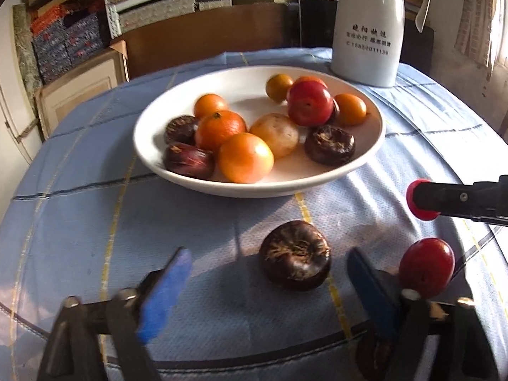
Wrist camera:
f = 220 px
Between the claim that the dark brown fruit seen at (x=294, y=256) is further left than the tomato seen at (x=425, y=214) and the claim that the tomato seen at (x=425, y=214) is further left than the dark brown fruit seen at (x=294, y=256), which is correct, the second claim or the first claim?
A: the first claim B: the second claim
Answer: A
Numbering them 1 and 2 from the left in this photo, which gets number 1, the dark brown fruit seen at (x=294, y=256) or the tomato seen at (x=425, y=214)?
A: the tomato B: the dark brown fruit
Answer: B
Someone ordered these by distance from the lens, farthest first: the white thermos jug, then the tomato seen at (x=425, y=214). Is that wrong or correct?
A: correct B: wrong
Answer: A
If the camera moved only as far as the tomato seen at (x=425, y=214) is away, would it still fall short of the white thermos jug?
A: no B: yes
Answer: B
